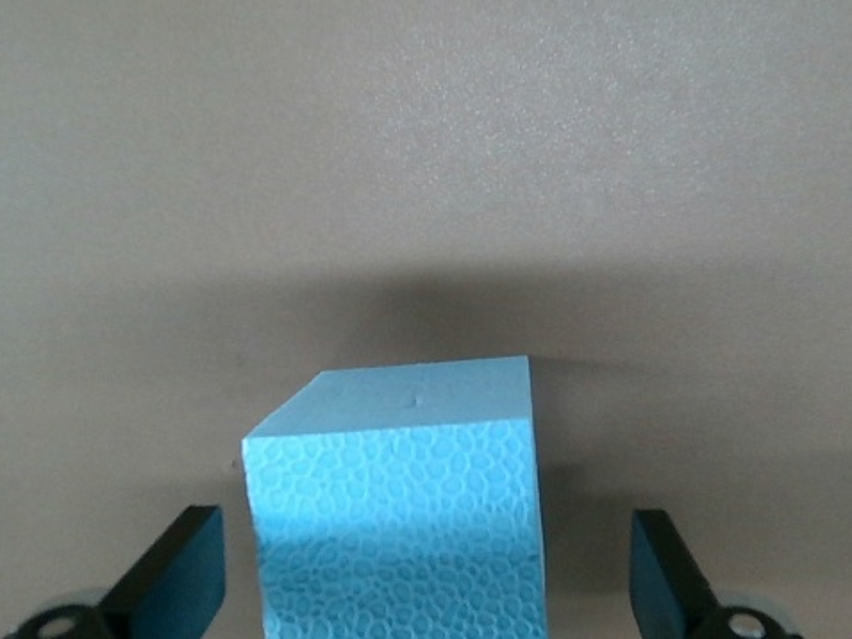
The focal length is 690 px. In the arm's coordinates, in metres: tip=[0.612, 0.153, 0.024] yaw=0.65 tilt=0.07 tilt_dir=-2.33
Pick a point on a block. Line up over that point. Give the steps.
Block: pixel (406, 531)
Spot straight below the gripper: (430, 522)
Gap right in the image ~ -0.001 m
Gap up in the image ~ 0.014 m
Image right, in the arm's axes = (cos(yaw), sin(yaw)) = (cos(0.65), sin(0.65)) = (0.796, 0.605)
Image up, in the arm's axes = (-sin(yaw), cos(yaw)) = (-0.605, 0.796)
Move = gap right * image right + gap up * image up = -0.001 * (0.796, 0.605) + 0.014 * (-0.605, 0.796) = (-0.009, 0.011) m
Target = tip + move = (0.612, 0.153) + (-0.009, 0.011) = (0.603, 0.164) m
Distance to move = sqrt((-0.009)**2 + 0.011**2) = 0.014 m
Lined up already (within 0.02 m)? 0.014 < 0.02, so yes
